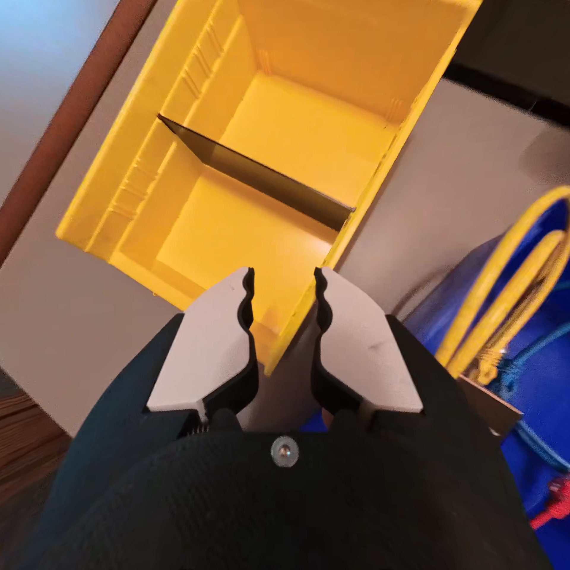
How far does the surface at column 196, row 522 lie from the point of view of this shot? In cm, please. No need to be exact.
Answer:
4
What's the as-the-crow-flies distance from the surface at column 196, row 522 to the surface at column 297, row 411? In cm, please. No need to be exact.
Answer:
24
Tell me the distance from the viewpoint to the yellow bin at column 129, row 191. In cm, please. No need to be exact.
Answer:
23
In terms of distance from the camera, does the surface at column 194, row 118 exceed the surface at column 407, row 447? Return a boolean.
Answer:
True
Depth-wise, the surface at column 437, row 299 or the surface at column 276, row 313: which comes first?
Answer:
surface at column 437, row 299
